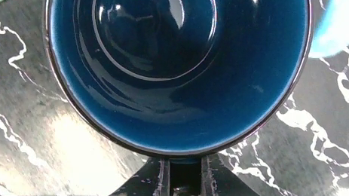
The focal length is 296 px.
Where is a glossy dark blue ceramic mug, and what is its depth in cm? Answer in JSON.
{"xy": [172, 38], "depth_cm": 16.4}
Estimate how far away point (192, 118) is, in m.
0.133
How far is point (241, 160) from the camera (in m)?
0.245
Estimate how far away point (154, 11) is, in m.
0.161
